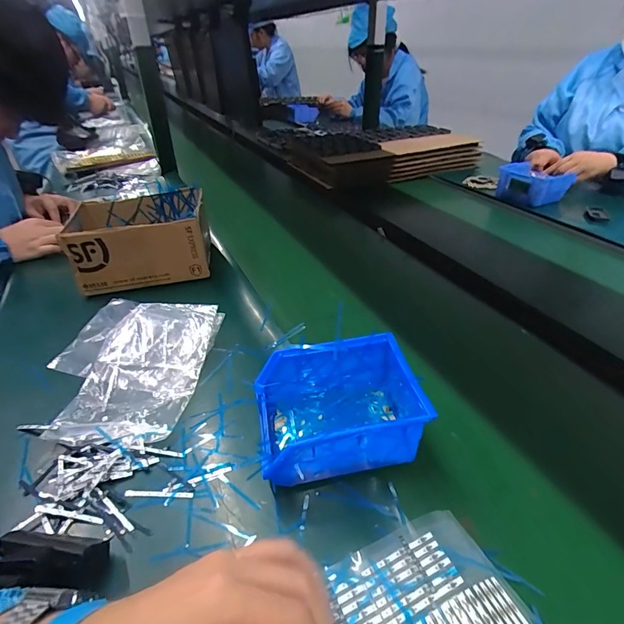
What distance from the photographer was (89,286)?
23.10 inches

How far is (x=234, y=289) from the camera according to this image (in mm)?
600

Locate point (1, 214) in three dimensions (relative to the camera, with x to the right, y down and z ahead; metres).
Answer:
(-0.595, -0.187, 0.740)

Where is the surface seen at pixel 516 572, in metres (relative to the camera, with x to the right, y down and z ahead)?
(0.150, 0.191, 0.282)

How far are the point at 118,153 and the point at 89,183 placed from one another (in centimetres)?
21.7

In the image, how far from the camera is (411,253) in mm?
724

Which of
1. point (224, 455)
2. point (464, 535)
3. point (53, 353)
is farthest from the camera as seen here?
point (53, 353)

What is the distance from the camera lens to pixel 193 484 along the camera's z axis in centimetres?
34.0

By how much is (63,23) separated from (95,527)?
2.792 metres

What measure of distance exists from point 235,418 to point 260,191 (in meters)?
1.136

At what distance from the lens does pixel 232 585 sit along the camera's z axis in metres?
0.194

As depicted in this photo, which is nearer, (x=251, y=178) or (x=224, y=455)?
(x=224, y=455)

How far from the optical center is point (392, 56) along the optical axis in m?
1.888

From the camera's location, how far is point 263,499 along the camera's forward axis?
1.067 feet

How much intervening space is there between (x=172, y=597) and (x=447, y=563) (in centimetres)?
18.7

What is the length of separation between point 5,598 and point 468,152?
1272 mm

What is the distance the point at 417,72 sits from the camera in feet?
5.962

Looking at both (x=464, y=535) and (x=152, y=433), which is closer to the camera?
(x=464, y=535)

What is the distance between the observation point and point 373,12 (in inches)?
46.50

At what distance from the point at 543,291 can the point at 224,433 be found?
1.812ft

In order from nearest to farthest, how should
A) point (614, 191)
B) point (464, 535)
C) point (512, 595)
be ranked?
point (512, 595), point (464, 535), point (614, 191)

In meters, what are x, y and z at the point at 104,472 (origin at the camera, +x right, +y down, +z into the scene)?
(-0.187, 0.144, 0.347)

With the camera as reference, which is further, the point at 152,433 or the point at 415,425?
the point at 152,433
